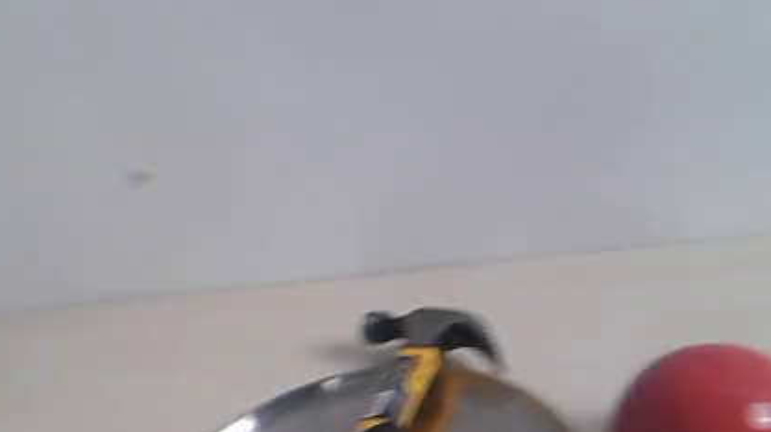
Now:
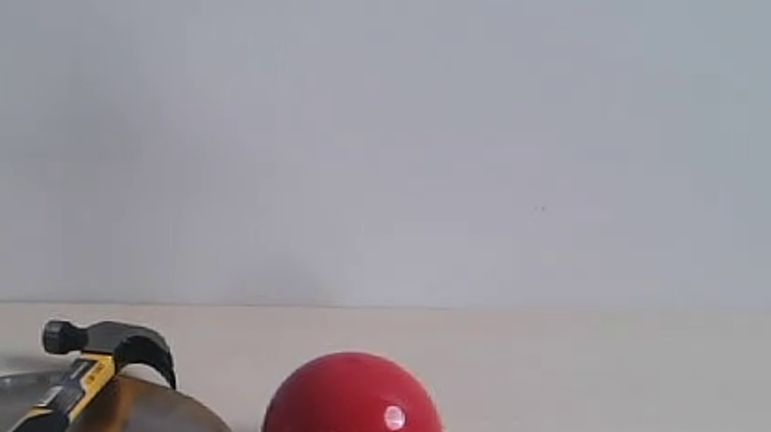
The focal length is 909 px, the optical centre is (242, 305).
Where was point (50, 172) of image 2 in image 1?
[336, 159]
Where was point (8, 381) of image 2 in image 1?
[336, 382]
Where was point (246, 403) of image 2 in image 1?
[583, 384]
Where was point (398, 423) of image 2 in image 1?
[770, 423]
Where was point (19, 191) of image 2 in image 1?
[309, 181]
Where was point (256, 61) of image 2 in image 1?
[537, 8]
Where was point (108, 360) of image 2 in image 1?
[432, 354]
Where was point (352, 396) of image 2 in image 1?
[712, 397]
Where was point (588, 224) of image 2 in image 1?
out of view
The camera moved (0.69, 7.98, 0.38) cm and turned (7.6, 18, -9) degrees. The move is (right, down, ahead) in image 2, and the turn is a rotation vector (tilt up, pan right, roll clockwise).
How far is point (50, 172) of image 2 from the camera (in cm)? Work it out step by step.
Match in image 1: (336, 159)
Lens distortion: small
With the camera's turn undone = (336, 159) rotated by (-7.6, -18, 9) degrees = (61, 274)
Disparity in y = 274 - 172 = 102 px
Pixels from centre = 274 - 305 = -31 px
Depth = (focal length * move down - pixels from centre * move ahead) / disparity = (909 * 7.98 - (-31) * 0.38) / 102 = (7253.82 - (-11.78)) / 102 = 7265.6 / 102 = 71.2 cm
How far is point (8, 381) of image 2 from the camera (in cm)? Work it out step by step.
Match in image 1: (336, 382)
Lens distortion: small
With the camera's turn undone = (336, 382) rotated by (-7.6, -18, 9) degrees = (23, 500)
Disparity in y = 500 - 381 = 119 px
Pixels from centre = 500 - 305 = 195 px
Depth = (focal length * move down - pixels from centre * move ahead) / disparity = (909 * 7.98 - 195 * 0.38) / 119 = (7253.82 - 74.1) / 119 = 7179.72 / 119 = 60.3 cm
